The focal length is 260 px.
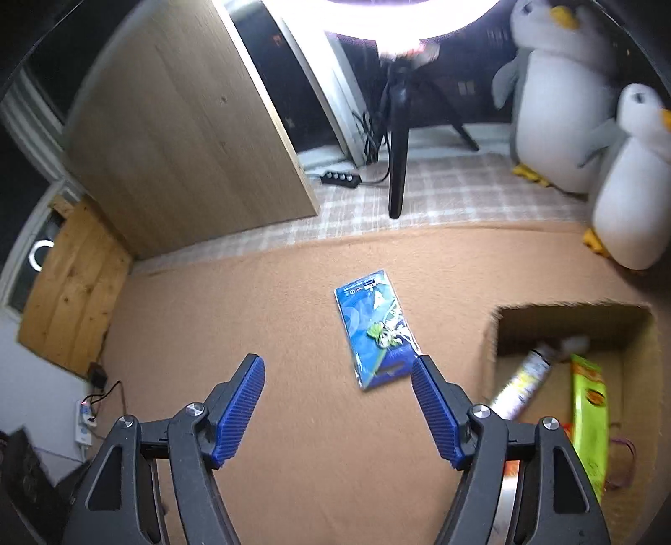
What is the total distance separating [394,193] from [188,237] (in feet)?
1.325

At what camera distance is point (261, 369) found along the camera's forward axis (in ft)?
0.369

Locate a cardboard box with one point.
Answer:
(499, 331)

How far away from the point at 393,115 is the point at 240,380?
11.50 inches

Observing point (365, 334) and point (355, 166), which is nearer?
point (365, 334)

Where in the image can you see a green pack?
(589, 411)

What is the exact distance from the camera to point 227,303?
345 mm

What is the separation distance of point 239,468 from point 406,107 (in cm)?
44.0

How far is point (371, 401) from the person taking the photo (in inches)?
8.50

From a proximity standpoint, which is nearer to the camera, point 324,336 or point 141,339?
point 324,336

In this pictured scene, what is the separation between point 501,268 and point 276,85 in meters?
0.407

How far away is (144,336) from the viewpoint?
40.1 centimetres

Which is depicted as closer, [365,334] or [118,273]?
[365,334]

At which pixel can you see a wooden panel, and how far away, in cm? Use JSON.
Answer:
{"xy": [189, 138], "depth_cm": 28.2}

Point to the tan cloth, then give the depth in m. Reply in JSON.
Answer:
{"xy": [294, 419], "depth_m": 0.232}

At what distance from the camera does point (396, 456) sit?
18.3 centimetres

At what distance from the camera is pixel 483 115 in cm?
29.5

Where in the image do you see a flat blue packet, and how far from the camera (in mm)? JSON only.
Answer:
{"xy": [378, 331], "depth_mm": 238}

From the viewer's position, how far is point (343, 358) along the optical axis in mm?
246

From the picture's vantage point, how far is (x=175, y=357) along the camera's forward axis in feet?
1.108

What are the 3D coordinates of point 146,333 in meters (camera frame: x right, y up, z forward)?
(-0.371, -0.083, 0.402)

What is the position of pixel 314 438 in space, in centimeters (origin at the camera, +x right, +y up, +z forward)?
(-2.1, -14.0, 21.6)

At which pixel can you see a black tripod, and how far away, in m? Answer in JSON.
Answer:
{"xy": [399, 168], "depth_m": 0.274}
